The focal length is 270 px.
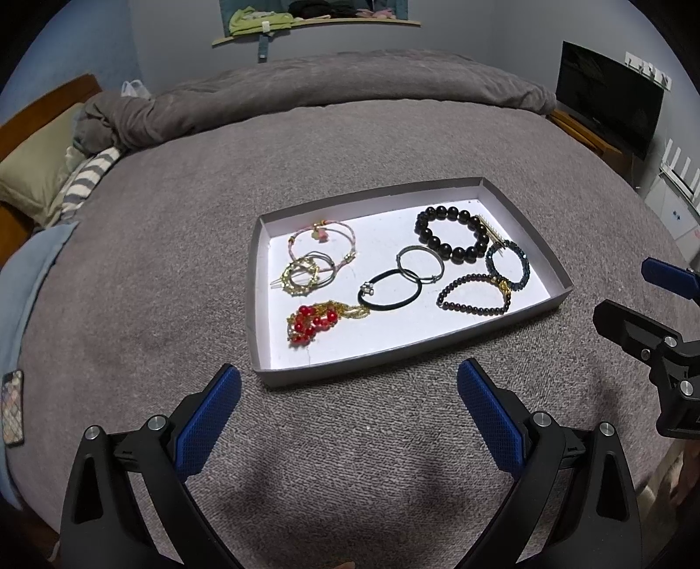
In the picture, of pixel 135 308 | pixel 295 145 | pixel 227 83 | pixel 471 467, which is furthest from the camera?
pixel 227 83

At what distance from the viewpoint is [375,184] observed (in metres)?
0.362

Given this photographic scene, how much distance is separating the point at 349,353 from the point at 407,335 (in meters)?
0.051

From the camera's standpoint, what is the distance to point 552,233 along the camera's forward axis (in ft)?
0.922

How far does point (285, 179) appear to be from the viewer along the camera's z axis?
15.20 inches

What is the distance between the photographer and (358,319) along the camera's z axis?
0.233 meters

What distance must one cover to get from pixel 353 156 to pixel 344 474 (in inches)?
17.28

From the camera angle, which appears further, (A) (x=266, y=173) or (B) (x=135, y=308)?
(A) (x=266, y=173)

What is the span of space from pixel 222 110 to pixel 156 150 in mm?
244

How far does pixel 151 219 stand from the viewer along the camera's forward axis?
0.368m

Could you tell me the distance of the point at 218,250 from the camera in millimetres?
300

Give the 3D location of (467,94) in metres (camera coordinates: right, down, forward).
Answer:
(0.368, -0.605, 0.619)

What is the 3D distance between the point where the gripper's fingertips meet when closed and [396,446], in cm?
8.9

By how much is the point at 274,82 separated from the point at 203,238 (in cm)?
57.8

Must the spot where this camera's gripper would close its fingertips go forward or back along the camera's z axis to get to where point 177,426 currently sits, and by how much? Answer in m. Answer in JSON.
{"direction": "back", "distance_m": 0.070}

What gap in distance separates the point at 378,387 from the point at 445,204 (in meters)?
0.244

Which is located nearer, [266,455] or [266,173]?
[266,455]

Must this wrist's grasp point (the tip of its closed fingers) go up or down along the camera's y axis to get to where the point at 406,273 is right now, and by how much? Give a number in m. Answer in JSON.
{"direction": "up", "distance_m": 0.050}

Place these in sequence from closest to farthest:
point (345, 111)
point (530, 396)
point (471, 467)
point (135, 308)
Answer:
point (471, 467) → point (530, 396) → point (135, 308) → point (345, 111)

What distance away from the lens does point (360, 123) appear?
51.7cm

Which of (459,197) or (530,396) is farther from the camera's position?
(459,197)

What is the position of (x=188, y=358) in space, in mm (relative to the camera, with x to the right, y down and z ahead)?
(-154, 66, 218)

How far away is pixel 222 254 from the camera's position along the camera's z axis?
0.295 metres

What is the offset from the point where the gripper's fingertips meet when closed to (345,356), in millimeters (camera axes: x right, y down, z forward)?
(-3, 19, 82)

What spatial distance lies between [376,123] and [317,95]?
0.241m

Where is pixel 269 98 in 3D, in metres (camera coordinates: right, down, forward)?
(-0.221, -0.525, 0.584)

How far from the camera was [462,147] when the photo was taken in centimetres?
43.5
